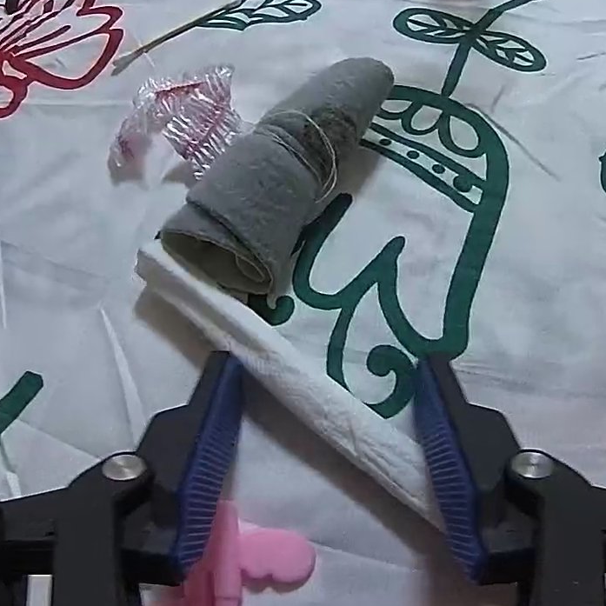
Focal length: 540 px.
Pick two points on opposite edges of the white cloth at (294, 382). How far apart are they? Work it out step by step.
Real size ≈ 1.4 cm
Edge pixels: (279, 402), (314, 358)
Size in pixels = √((314 − 279)² + (402 − 358)²) = 56 px
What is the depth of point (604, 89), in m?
0.198
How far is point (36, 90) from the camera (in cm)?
21.4
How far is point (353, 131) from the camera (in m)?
0.163
